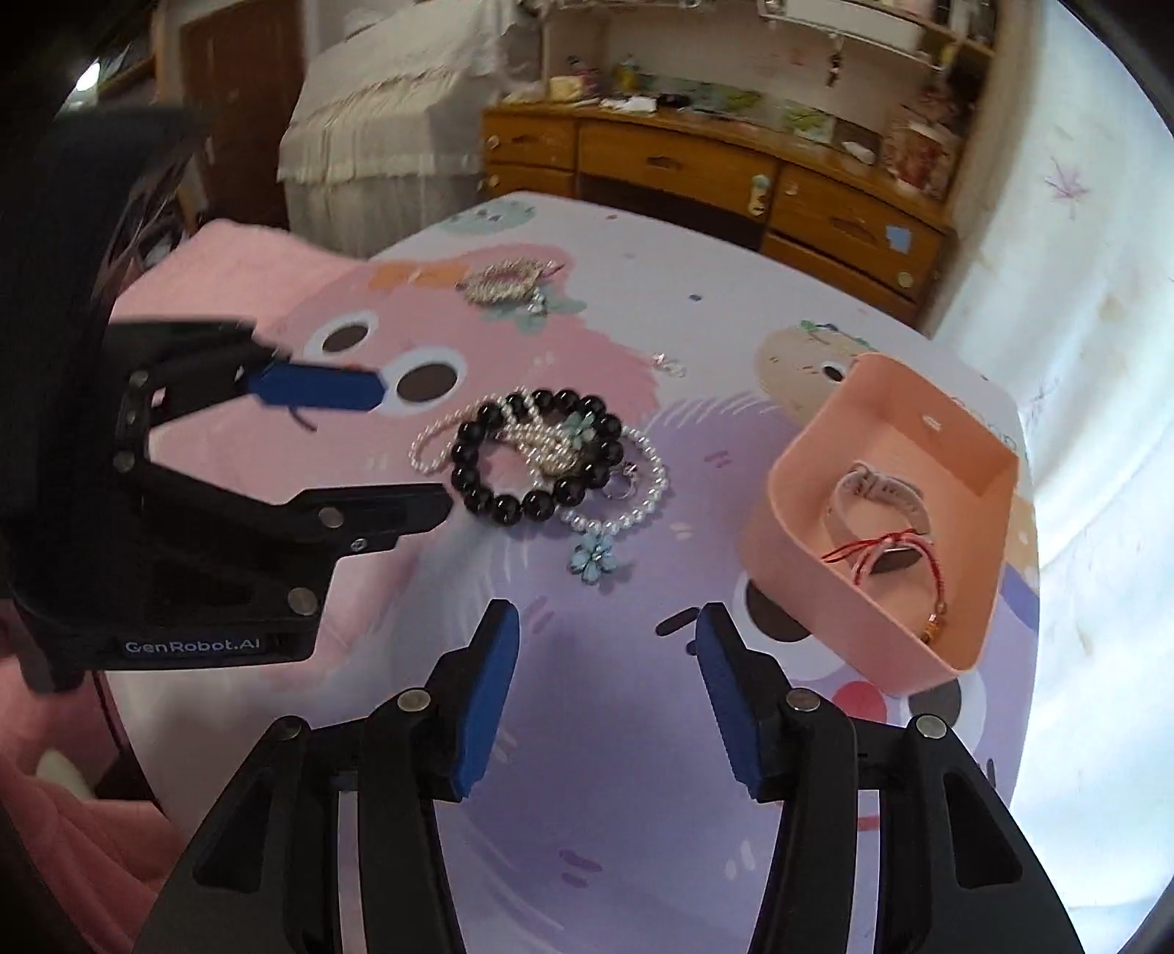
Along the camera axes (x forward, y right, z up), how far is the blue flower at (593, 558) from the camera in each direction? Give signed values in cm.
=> (21.1, -0.6, -2.7)
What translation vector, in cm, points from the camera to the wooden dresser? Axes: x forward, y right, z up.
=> (67.0, 43.4, 54.9)
